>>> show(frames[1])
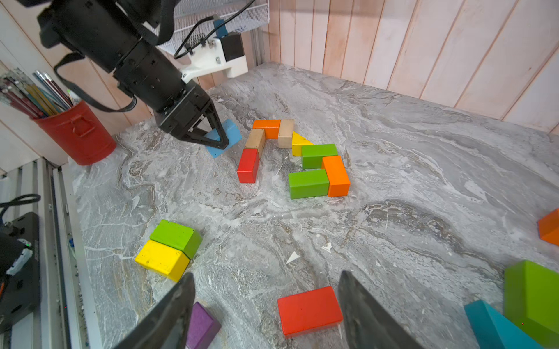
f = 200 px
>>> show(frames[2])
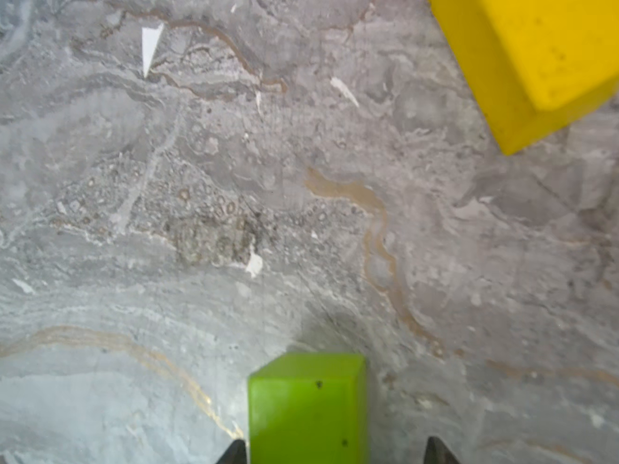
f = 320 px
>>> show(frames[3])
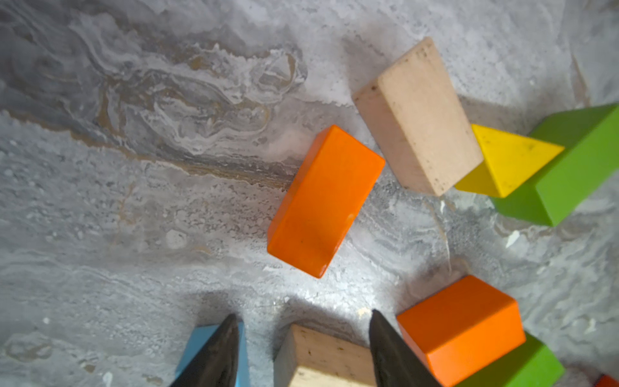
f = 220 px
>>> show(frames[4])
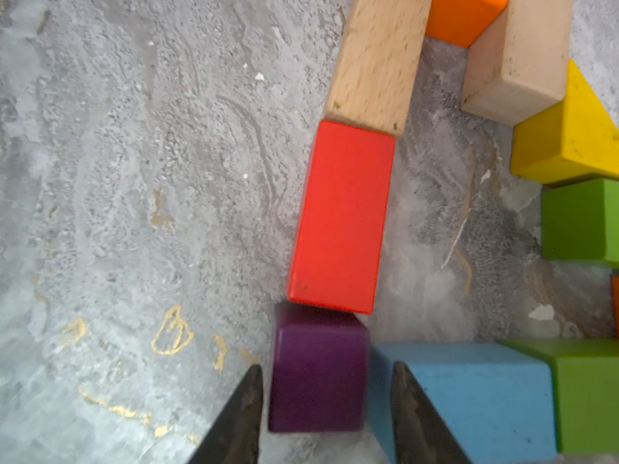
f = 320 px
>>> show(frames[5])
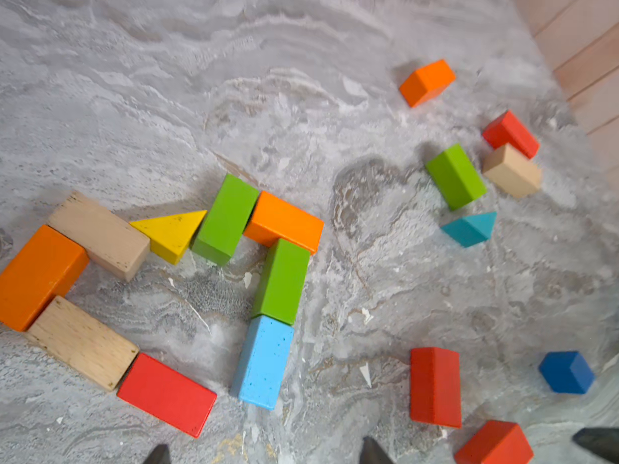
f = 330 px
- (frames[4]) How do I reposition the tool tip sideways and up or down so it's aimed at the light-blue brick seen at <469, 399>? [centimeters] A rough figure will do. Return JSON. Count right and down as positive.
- {"right_cm": 4, "down_cm": 1}
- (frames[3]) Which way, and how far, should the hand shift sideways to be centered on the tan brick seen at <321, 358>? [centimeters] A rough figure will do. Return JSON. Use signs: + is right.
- {"right_cm": 1}
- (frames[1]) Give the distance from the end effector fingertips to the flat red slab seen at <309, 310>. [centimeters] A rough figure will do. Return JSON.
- {"answer_cm": 13}
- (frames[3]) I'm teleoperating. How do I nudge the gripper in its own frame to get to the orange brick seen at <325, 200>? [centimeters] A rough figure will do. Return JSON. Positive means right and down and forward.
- {"right_cm": 1, "down_cm": -5, "forward_cm": 2}
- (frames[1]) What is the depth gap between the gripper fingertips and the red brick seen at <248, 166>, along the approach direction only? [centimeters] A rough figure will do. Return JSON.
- {"answer_cm": 25}
